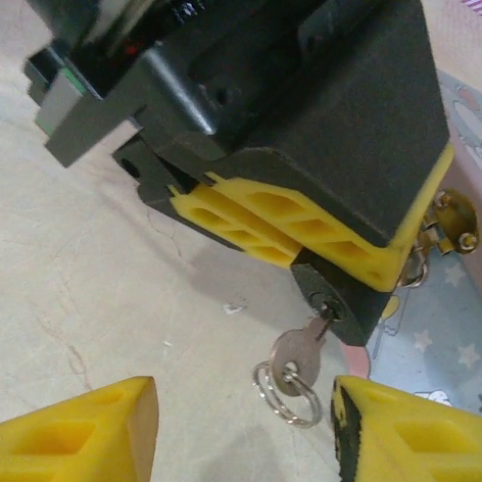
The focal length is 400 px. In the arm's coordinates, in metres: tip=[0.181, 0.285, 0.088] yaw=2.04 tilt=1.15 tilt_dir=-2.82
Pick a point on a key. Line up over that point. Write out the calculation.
Key: pixel (302, 345)
Spot straight below the gripper: (186, 457)
Gap right in the picture ≈ 0.014 m
Gap up in the picture ≈ 0.014 m
Picture right, in the arm's axes = (cos(yaw), sin(yaw)) = (cos(2.04), sin(2.04)) = (-0.452, 0.892)
Picture up, in the arm's axes = (-sin(yaw), cos(yaw)) = (-0.892, -0.452)
Move = gap right · picture right + gap up · picture up = 0.014 · (-0.452, 0.892) + 0.014 · (-0.892, -0.452) = (-0.019, 0.006) m
Goal = tip + move = (0.181, 0.285) + (-0.019, 0.006) = (0.162, 0.291) m
Distance to move = √((-0.019)² + 0.006²) = 0.01992 m
Already lined up (within 0.02 m)? 0.01992 < 0.02, so yes
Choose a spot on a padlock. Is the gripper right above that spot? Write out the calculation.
Padlock: pixel (343, 298)
Spot straight below the gripper: (186, 457)
Gap right in the picture ≈ 0.018 m
Gap up in the picture ≈ 0.020 m
Picture right, in the arm's axes = (cos(yaw), sin(yaw)) = (cos(2.04), sin(2.04)) = (-0.452, 0.892)
Picture up, in the arm's axes = (-sin(yaw), cos(yaw)) = (-0.892, -0.452)
Move = gap right · picture right + gap up · picture up = 0.018 · (-0.452, 0.892) + 0.020 · (-0.892, -0.452) = (-0.026, 0.007) m
Goal = tip + move = (0.181, 0.285) + (-0.026, 0.007) = (0.155, 0.292) m
Distance to move = √((-0.026)² + 0.007²) = 0.027 m
Lined up (within 0.02 m)? 0.027 ≥ 0.02, so no
